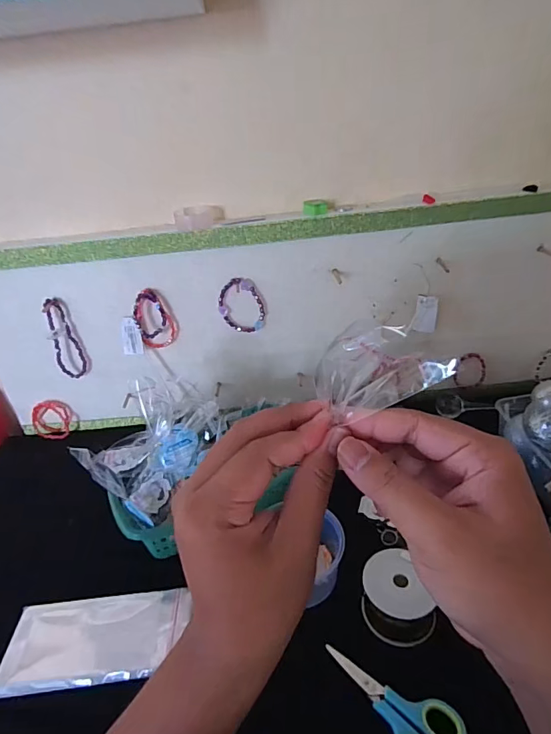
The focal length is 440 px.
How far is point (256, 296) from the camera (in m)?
0.62
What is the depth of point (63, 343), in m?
0.63
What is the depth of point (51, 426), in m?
0.69
